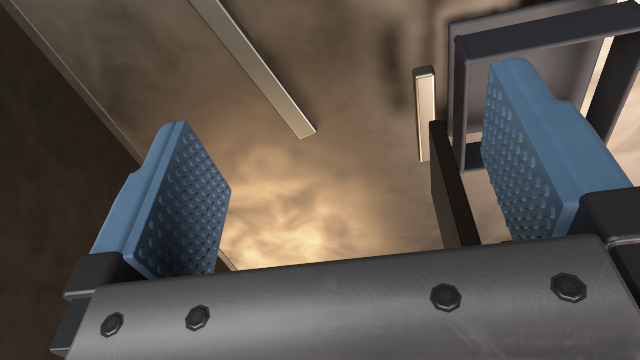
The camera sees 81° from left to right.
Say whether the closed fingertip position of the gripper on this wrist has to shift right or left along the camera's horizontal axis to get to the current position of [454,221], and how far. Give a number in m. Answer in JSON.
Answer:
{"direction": "right", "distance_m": 0.066}

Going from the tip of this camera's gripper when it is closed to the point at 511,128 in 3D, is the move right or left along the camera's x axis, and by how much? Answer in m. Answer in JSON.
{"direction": "right", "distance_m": 0.042}

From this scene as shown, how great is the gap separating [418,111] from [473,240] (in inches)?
5.54

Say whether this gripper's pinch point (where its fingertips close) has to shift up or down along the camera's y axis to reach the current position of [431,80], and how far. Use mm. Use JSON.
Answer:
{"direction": "up", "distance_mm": 59}

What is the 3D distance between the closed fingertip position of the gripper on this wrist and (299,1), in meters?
0.20

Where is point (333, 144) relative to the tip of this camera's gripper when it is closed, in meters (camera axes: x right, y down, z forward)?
(0.008, -0.023, 0.269)

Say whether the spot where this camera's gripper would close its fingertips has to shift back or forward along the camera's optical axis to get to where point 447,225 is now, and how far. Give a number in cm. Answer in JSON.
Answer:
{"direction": "forward", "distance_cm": 10.7}

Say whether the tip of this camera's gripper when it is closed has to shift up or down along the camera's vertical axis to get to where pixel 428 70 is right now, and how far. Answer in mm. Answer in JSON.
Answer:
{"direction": "up", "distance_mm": 66}

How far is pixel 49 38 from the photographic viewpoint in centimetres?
31.4

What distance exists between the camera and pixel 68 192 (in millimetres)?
1193

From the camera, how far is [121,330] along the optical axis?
7.0cm

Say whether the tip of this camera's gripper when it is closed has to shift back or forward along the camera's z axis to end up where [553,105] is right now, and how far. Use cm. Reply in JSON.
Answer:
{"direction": "back", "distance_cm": 4.0}

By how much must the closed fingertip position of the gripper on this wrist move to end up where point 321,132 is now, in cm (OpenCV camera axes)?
(-0.5, -3.4, 25.6)

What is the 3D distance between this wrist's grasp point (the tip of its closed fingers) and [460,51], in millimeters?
183

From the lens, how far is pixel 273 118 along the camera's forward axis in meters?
0.37

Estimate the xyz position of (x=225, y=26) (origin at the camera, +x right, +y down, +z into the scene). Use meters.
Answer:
(-0.073, -0.119, 0.293)

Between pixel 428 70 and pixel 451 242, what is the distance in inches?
5.11

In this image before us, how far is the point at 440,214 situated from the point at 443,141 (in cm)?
5.6

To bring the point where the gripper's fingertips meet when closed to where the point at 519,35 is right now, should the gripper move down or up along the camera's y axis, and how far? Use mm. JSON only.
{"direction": "up", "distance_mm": 86}

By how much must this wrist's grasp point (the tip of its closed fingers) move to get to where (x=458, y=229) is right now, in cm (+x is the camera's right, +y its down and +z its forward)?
(6.7, 4.1, 6.9)
